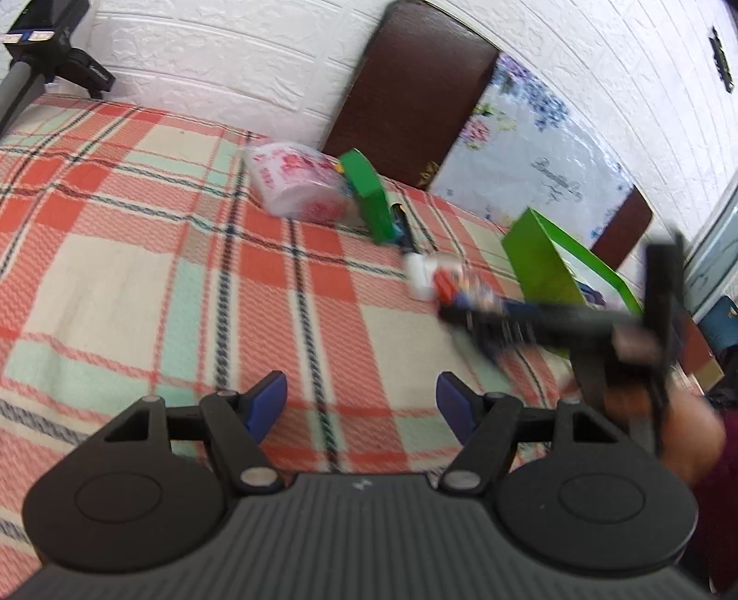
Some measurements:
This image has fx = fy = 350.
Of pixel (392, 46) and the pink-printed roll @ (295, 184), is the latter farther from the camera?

no

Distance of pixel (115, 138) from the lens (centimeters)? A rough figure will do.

Approximately 24 centimeters.

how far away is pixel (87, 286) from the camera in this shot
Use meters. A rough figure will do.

0.14 meters, roughly.

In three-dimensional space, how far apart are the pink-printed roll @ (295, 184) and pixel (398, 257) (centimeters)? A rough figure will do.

11 centimeters

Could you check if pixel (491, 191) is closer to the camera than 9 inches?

no

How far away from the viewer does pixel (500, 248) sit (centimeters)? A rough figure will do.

I'd estimate 46 centimeters.

